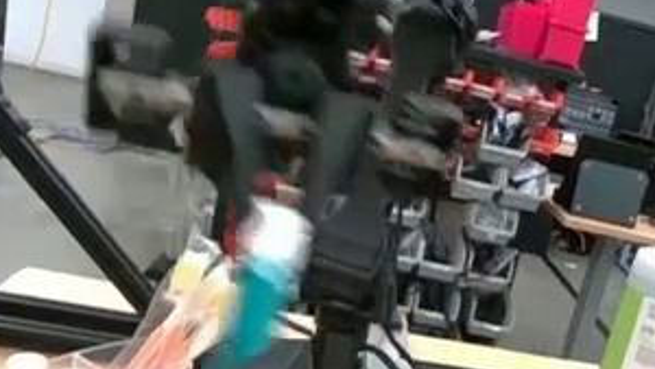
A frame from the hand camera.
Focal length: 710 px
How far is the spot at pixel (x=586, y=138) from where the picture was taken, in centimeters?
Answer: Depth: 220.6 centimeters.
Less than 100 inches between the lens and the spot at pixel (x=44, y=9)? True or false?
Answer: False
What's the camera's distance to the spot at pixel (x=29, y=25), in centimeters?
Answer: 502.2 centimeters.
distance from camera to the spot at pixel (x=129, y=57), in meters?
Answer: I'd say 0.353 meters.
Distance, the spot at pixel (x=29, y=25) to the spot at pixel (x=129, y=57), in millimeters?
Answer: Straight line: 5091 millimeters.
